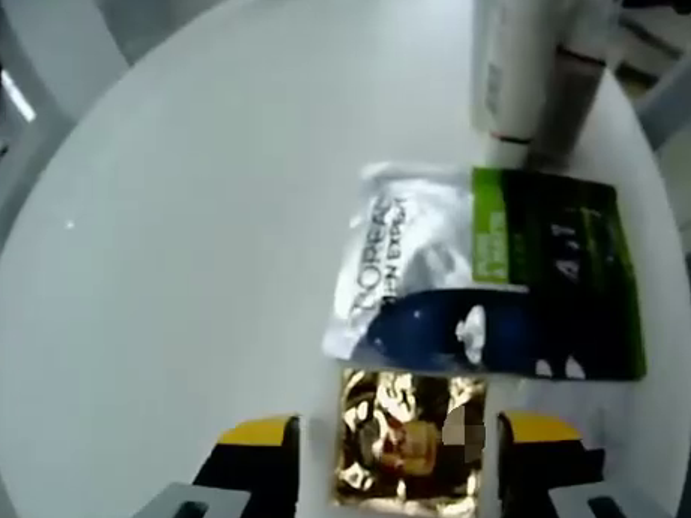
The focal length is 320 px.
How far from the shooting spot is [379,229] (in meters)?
0.168

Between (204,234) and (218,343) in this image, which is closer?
(218,343)

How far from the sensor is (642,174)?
14.7cm

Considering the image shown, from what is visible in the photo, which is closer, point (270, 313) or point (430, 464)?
point (430, 464)

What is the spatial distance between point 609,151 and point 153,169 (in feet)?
1.296

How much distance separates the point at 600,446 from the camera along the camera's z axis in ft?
0.291

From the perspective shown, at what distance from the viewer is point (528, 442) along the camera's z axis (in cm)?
7.2

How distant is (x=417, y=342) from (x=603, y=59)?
166mm

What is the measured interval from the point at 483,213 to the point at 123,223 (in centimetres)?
29.4

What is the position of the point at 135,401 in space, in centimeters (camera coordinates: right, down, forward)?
(-13.8, 8.6, 15.7)

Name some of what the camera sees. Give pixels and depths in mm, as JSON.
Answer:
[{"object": "gold foil sachet", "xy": [411, 440], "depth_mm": 116}]

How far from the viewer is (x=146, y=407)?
0.502ft

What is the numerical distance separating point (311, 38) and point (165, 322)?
0.370 metres

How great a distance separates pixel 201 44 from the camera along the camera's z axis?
0.499m

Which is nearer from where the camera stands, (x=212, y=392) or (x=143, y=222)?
(x=212, y=392)

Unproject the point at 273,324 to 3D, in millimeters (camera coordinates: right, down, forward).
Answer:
(-37, 33, 158)

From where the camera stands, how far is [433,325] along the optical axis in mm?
136

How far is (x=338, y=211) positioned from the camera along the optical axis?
0.182m
